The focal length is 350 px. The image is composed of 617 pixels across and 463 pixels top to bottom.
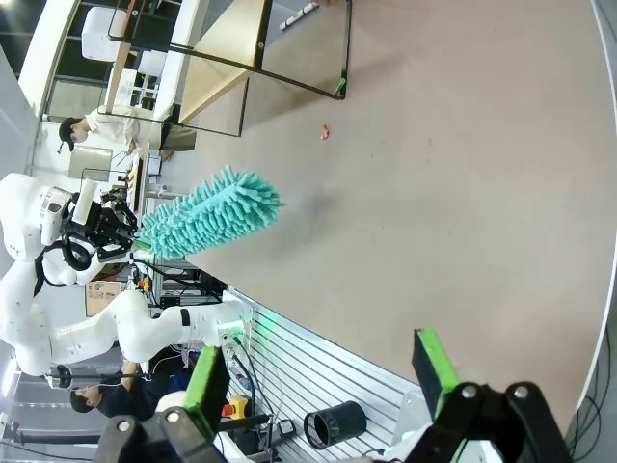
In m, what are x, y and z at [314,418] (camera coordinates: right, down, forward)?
(0.012, 0.356, 0.622)

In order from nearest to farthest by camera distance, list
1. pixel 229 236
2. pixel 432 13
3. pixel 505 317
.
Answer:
pixel 505 317, pixel 432 13, pixel 229 236

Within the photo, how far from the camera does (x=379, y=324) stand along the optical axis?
441 millimetres

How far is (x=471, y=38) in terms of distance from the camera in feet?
1.096

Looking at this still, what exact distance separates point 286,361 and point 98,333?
55.2 centimetres

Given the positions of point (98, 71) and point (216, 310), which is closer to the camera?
point (216, 310)

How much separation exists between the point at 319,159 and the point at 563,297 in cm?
42.2

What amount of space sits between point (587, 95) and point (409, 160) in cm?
23.3

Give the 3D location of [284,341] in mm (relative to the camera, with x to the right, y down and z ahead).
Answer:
(-64, 276, 889)

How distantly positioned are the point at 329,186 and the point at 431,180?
0.193 m

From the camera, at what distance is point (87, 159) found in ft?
16.283

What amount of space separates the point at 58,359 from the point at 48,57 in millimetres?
4866

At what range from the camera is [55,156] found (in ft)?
14.613

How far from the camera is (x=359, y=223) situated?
1.587 feet

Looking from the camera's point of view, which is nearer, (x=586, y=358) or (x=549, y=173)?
(x=586, y=358)

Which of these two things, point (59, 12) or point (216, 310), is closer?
point (216, 310)

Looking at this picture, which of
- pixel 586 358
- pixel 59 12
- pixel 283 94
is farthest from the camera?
pixel 59 12

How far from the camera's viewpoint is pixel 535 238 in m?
0.282

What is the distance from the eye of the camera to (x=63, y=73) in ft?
12.229

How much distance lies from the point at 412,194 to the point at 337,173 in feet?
0.497

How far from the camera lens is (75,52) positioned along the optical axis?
12.146 ft

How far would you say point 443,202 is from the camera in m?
0.372

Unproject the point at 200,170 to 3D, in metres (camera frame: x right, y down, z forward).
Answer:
(-0.361, -0.223, 1.098)
